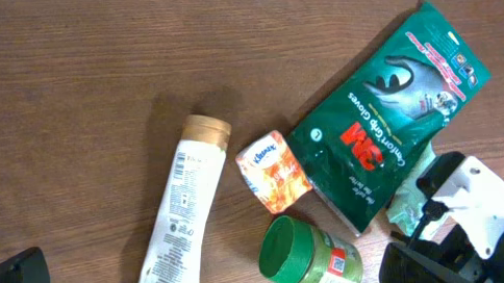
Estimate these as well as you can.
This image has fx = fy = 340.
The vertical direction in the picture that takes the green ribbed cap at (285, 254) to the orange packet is up.
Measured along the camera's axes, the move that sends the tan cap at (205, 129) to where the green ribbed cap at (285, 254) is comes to 3 in right, 5 in down and 0 in back.
